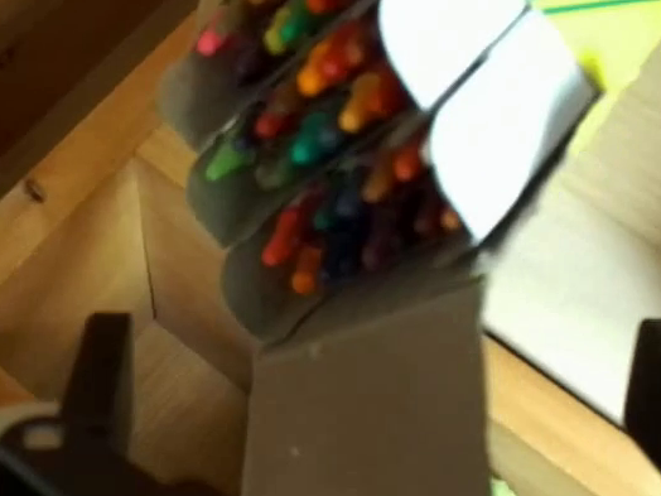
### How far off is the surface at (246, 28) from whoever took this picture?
It's roughly 0.174 m from the lens.

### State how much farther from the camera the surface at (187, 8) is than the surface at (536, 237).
It's 0.147 m deeper.

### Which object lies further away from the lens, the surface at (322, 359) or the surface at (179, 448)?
The surface at (179, 448) is further.

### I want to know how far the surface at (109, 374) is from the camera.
Maybe 0.130 m.

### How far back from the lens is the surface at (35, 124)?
Somewhere near 0.405 m.

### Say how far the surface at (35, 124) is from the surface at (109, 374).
About 0.302 m apart.

